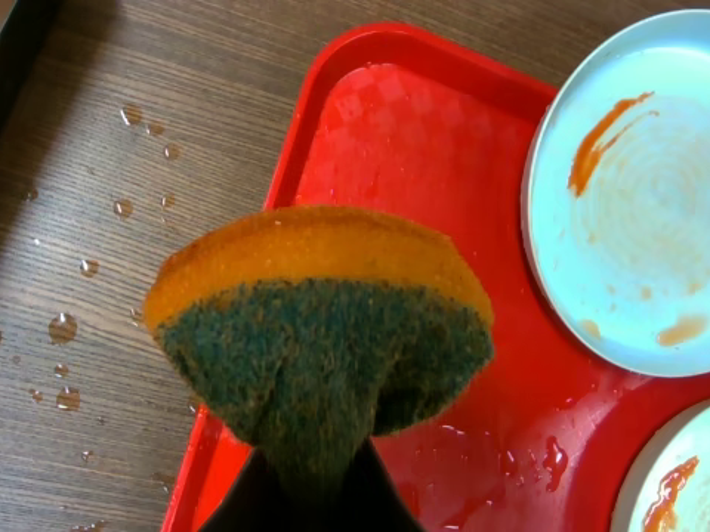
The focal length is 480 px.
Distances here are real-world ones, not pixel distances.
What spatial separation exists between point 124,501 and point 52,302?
95mm

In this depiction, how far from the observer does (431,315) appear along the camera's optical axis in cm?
7.8

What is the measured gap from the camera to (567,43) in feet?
0.925

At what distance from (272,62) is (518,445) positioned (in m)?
0.234

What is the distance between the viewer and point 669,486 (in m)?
0.280

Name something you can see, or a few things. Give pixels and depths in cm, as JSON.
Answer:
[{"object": "sponge", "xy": [317, 340], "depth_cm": 7.2}]

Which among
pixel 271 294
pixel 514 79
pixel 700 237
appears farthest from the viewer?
pixel 700 237

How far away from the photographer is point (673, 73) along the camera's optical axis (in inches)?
10.30

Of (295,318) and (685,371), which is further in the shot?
(685,371)

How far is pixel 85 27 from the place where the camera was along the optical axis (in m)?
0.210

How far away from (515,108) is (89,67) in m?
0.214

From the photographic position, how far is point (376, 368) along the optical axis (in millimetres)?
76

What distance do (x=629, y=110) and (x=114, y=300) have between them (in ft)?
0.911

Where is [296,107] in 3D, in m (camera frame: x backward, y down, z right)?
(-0.223, -0.074, -0.028)

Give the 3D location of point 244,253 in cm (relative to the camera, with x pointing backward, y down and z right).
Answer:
(-7.4, -0.2, -1.7)

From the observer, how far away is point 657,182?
11.06 inches

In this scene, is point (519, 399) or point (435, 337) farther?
point (519, 399)

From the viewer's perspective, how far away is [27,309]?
0.198m
